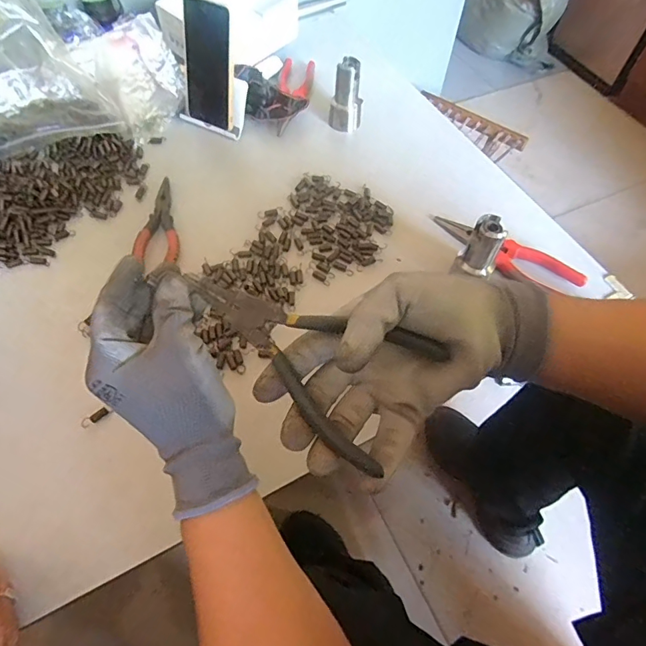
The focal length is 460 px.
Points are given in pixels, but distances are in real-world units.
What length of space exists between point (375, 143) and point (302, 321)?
0.500 m

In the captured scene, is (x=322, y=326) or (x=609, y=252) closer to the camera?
(x=322, y=326)

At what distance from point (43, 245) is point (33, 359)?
14.9cm

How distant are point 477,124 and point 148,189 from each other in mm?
812

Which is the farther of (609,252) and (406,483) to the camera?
(609,252)

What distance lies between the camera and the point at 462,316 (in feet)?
0.860

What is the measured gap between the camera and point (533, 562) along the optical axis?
0.782m

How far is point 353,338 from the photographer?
252 mm

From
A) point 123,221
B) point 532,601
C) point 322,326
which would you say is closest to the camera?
point 322,326

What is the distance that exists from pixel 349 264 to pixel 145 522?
0.354m

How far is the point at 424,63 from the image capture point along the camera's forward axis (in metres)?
1.377

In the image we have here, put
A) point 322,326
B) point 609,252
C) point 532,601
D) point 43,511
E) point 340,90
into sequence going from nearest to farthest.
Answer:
point 322,326, point 43,511, point 340,90, point 532,601, point 609,252

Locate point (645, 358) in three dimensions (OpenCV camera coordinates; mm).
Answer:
(208, 23, 290)

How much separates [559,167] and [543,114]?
0.839 feet

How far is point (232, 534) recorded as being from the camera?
28.2 centimetres

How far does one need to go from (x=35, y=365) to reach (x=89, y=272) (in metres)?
0.127

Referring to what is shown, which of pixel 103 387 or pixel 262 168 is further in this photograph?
pixel 262 168

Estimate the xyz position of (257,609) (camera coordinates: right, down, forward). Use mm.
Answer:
(-38, 166, 266)

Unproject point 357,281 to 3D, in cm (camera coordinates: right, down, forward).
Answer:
(4.2, -5.2, 55.9)

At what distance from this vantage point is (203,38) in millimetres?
611

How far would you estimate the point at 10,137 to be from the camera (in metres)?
0.617

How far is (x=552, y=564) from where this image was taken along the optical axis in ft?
2.541

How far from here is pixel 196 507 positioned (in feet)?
0.928
